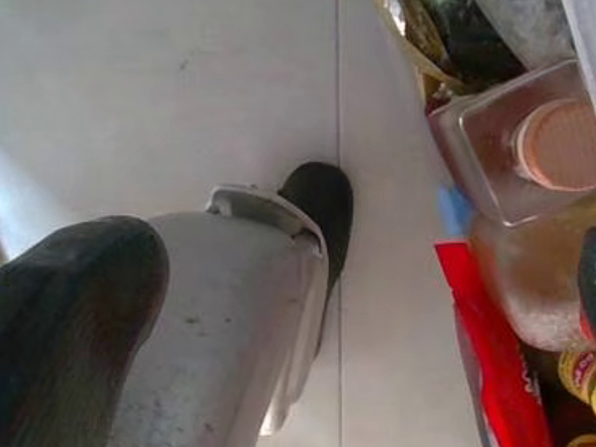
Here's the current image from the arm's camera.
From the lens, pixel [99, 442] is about 8.5 cm away.
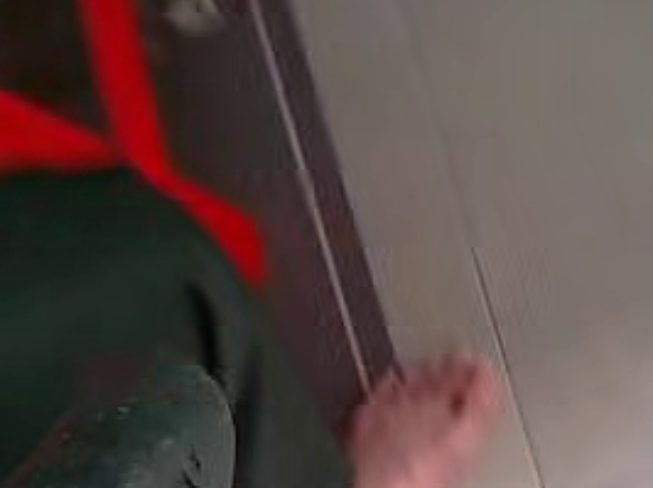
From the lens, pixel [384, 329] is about 73.5 cm away.
